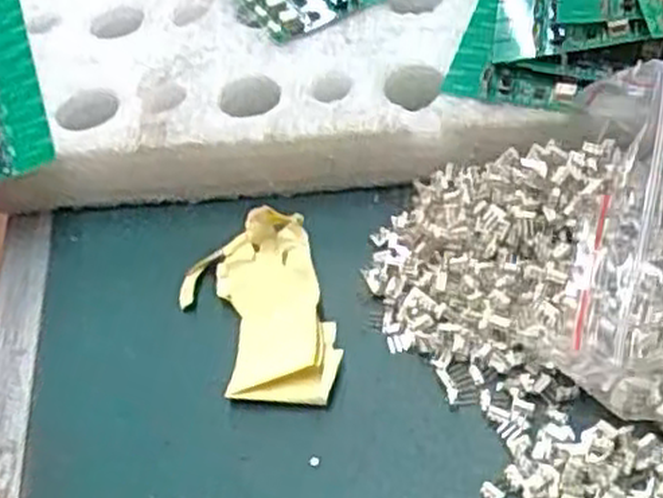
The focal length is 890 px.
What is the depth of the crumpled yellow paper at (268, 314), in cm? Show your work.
Endpoints: (261, 205), (261, 402)
Real span ≈ 7.3 cm
Span in pixels = 402 − 205 = 197 px
Distance = focal length × real span ÷ span in pixels = 890 × 7.3 ÷ 197 = 33.0 cm
